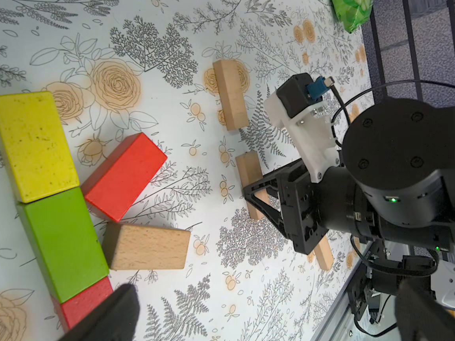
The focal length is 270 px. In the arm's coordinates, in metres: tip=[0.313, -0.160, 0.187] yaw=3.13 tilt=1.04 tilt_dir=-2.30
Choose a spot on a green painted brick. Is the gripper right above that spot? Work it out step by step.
Green painted brick: pixel (55, 219)
Spot straight below the gripper: (114, 256)
Error right in the image ≈ -0.037 m
Error up in the image ≈ 0.024 m
Image right, in the arm's axes = (cos(yaw), sin(yaw)) = (cos(3.13), sin(3.13)) = (-1.000, 0.012)
Image up, in the arm's axes = (-sin(yaw), cos(yaw)) = (-0.012, -1.000)
Move = error right × image right + error up × image up = -0.037 × (-1.000, 0.012) + 0.024 × (-0.012, -1.000) = (0.037, -0.024) m
Target = tip + move = (0.313, -0.160) + (0.037, -0.024) = (0.350, -0.184) m
Length of the move = √(0.037² + (-0.024)²) = 0.044 m
Lined up (within 0.02 m)? 0.044 ≥ 0.02, so no
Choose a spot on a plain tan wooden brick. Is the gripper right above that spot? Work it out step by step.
Plain tan wooden brick: pixel (137, 247)
Spot straight below the gripper: (114, 256)
Error right in the image ≈ 0.015 m
Error up in the image ≈ 0.004 m
Image right, in the arm's axes = (cos(yaw), sin(yaw)) = (cos(3.13), sin(3.13)) = (-1.000, 0.012)
Image up, in the arm's axes = (-sin(yaw), cos(yaw)) = (-0.012, -1.000)
Move = error right × image right + error up × image up = 0.015 × (-1.000, 0.012) + 0.004 × (-0.012, -1.000) = (-0.015, -0.004) m
Target = tip + move = (0.313, -0.160) + (-0.015, -0.004) = (0.298, -0.164) m
Length of the move = √((-0.015)² + (-0.004)²) = 0.016 m
Lined up (within 0.02 m)? 0.016 < 0.02, so yes
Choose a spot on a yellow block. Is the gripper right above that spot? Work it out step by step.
Yellow block: pixel (24, 117)
Spot straight below the gripper: (114, 256)
Error right in the image ≈ -0.061 m
Error up in the image ≈ 0.077 m
Image right, in the arm's axes = (cos(yaw), sin(yaw)) = (cos(3.13), sin(3.13)) = (-1.000, 0.012)
Image up, in the arm's axes = (-sin(yaw), cos(yaw)) = (-0.012, -1.000)
Move = error right × image right + error up × image up = -0.061 × (-1.000, 0.012) + 0.077 × (-0.012, -1.000) = (0.060, -0.078) m
Target = tip + move = (0.313, -0.160) + (0.060, -0.078) = (0.373, -0.238) m
Length of the move = √(0.060² + (-0.078)²) = 0.098 m
Lined up (within 0.02 m)? 0.098 ≥ 0.02, so no
